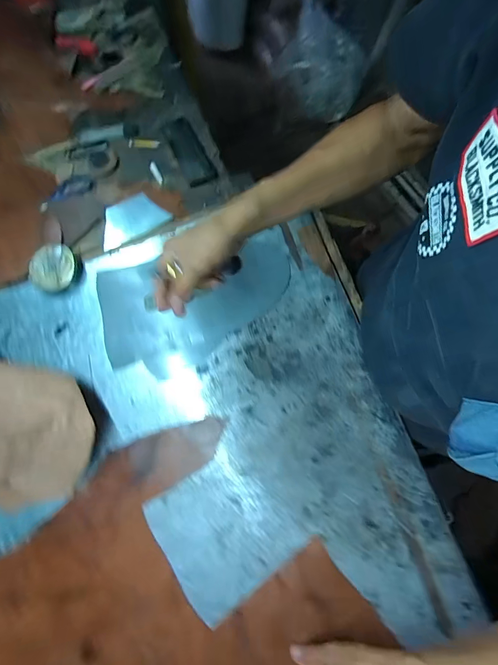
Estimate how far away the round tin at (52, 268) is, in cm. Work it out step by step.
Edge pixels: (28, 268), (84, 268)
True span ≈ 9.2 cm
Span in pixels = 84 - 28 = 56 px
Focal length ≈ 330 px
Depth = focal length × true span / span in pixels = 330 × 9.2 / 56 = 54.2 cm
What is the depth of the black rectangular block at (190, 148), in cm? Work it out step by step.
Edge pixels: (170, 121), (206, 184)
True span ≈ 13.2 cm
Span in pixels = √((206 - 170)² + (184 - 121)²) = 73 px
Depth = focal length × true span / span in pixels = 330 × 13.2 / 73 = 59.7 cm
